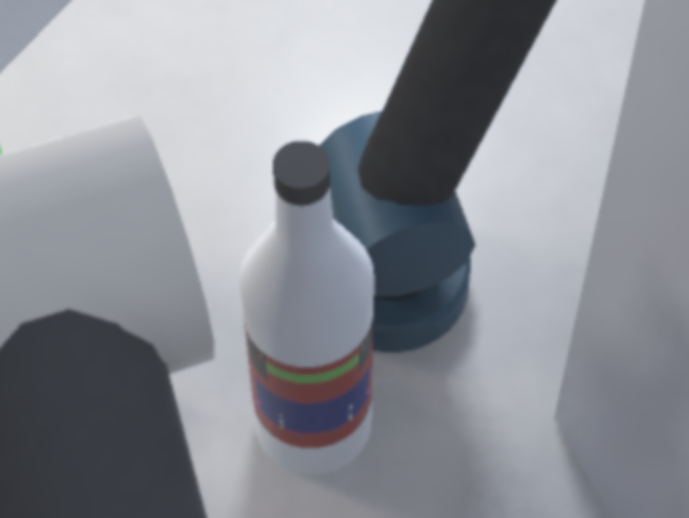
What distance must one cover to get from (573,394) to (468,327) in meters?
0.117

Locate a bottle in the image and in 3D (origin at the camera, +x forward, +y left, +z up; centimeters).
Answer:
(309, 323), at (95.6, 1.9, -3.6)

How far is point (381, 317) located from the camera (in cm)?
114.0

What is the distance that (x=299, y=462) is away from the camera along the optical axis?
1107 millimetres

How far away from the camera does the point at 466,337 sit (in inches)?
46.12

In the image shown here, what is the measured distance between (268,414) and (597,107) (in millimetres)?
374

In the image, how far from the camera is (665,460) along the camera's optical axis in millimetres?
971

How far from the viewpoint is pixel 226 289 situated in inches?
46.95

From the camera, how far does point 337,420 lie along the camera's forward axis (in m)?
1.061

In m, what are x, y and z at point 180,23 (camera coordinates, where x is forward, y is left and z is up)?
(1.313, 0.125, 0.180)

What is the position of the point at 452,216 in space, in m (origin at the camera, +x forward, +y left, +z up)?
(1.057, -0.066, 0.026)

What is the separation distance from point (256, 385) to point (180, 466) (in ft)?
1.350

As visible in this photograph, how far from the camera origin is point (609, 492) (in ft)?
3.573

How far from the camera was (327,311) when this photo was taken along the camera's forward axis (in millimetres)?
954
